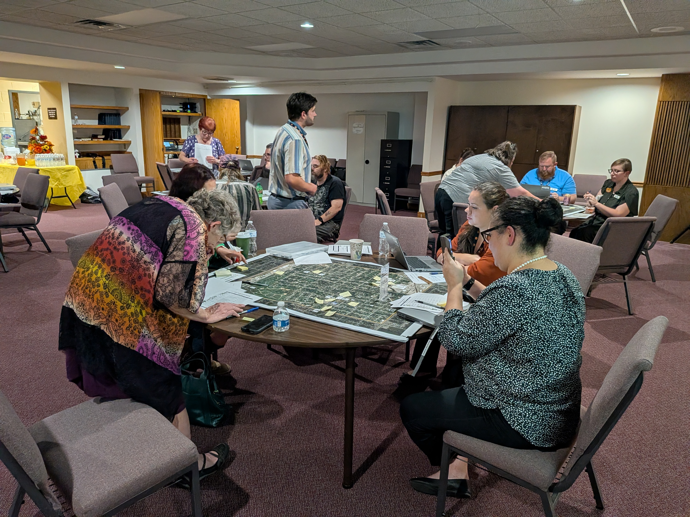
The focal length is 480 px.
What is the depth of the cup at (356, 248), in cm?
300.5
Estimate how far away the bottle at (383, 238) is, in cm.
311.4
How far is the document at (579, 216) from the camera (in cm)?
493.1
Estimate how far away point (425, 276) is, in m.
2.804
